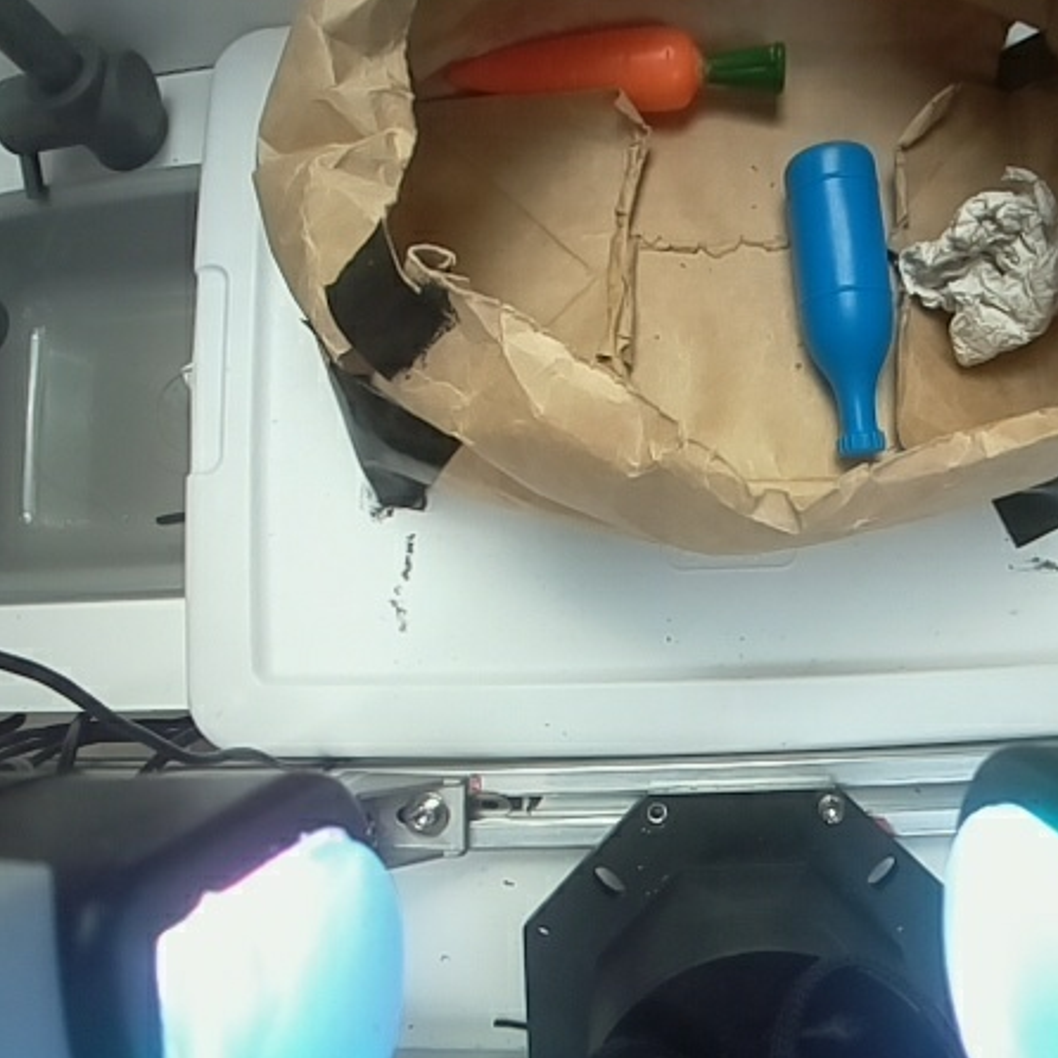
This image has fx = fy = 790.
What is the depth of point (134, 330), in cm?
31.5
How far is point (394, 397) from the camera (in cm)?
19.5
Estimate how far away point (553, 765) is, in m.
0.287
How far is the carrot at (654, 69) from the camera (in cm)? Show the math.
Actual span ≈ 12.5 cm
Endpoints: (447, 69), (781, 69)
Span in the image = 781 - 447 = 334 px
Depth = focal length · actual span / span in the image = 790 · 12.5 / 334 = 29.6 cm
